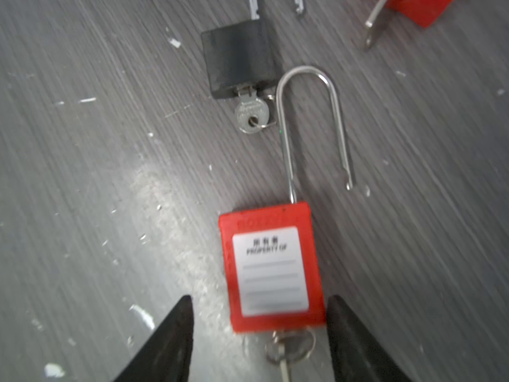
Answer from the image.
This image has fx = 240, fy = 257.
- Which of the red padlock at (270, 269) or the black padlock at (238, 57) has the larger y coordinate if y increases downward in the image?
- The red padlock
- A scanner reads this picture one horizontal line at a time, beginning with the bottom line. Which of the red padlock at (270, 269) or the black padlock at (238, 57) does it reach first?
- The red padlock
